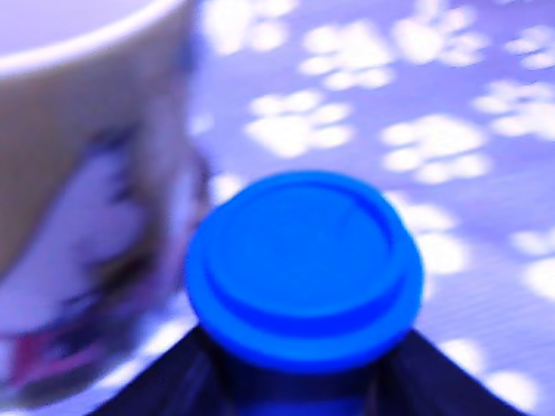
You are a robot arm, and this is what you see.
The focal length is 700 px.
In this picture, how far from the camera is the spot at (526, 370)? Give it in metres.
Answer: Estimated at 0.150m.
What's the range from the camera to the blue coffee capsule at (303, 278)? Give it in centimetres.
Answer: Estimated at 9.9cm.
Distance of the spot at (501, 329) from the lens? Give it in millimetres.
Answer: Looks like 157mm.
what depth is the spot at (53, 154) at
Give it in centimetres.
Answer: It's 9.8cm away.
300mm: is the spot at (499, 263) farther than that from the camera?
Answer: No.
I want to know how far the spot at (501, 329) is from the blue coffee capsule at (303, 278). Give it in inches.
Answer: I'd say 3.0in.
